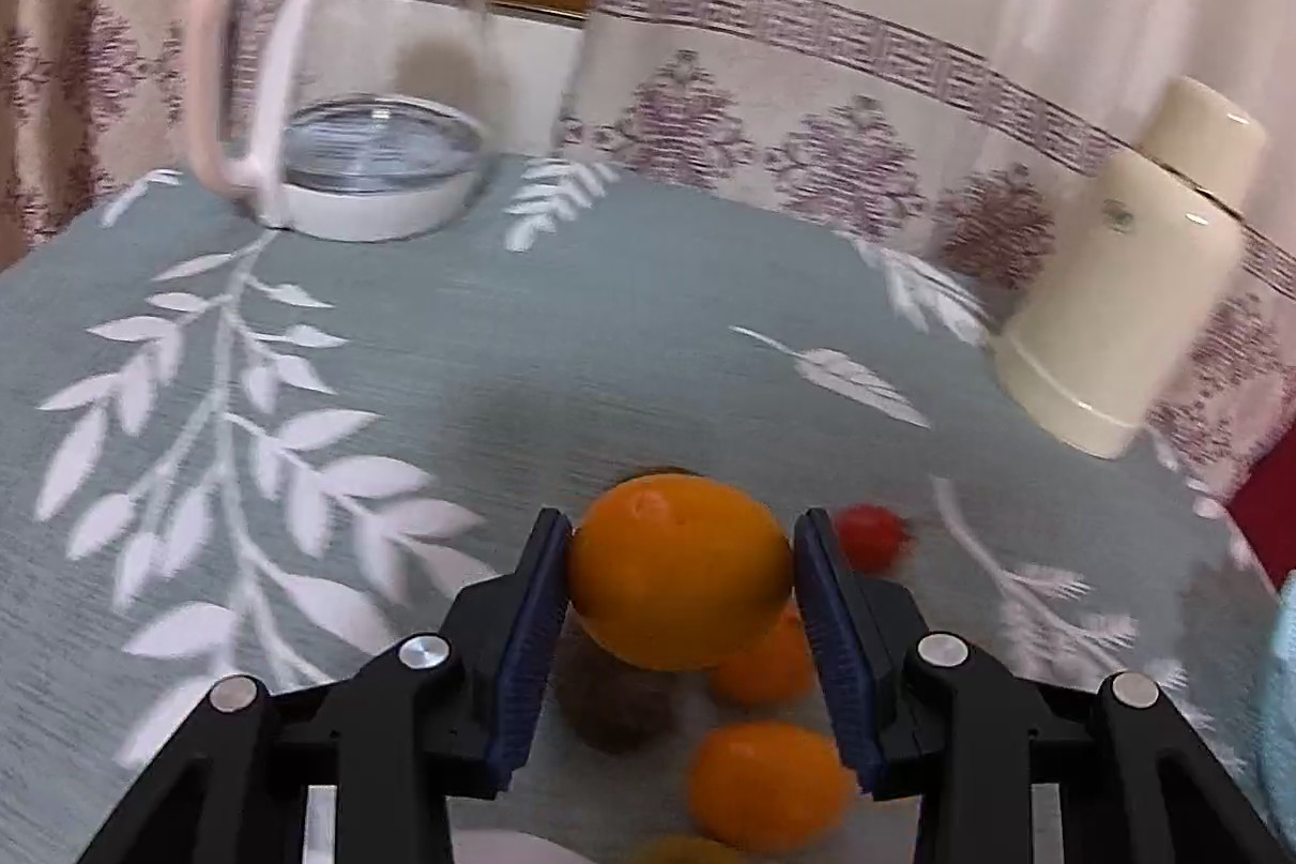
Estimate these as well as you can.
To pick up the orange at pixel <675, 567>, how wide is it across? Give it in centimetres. Around 3.9 cm, I'd say.
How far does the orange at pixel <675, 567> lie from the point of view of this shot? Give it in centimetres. It's roughly 10.3 cm from the lens.
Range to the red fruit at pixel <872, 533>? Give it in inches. I'd estimate 9.0 in.
